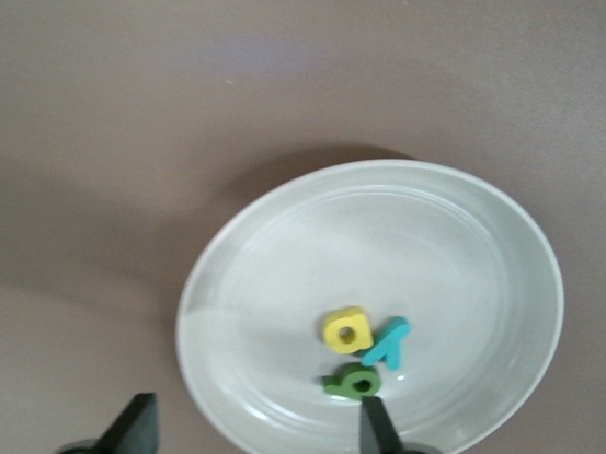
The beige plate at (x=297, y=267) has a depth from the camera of 222 mm.
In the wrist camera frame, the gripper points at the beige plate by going up.
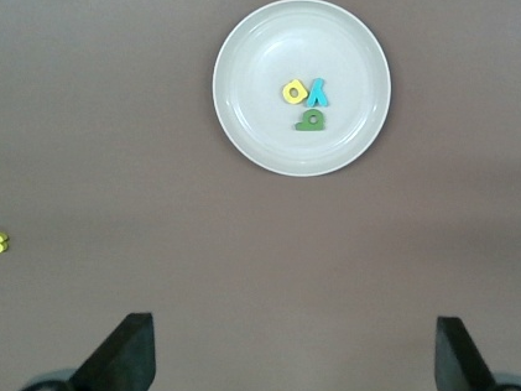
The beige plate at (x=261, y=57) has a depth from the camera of 543 mm.
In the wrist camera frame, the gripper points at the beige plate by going up.
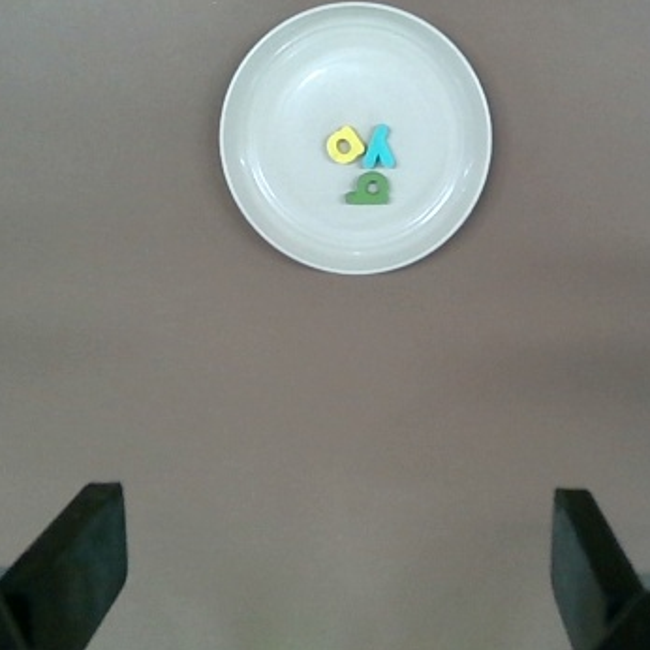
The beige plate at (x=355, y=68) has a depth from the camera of 536 mm.
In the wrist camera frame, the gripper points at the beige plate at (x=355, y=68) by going up.
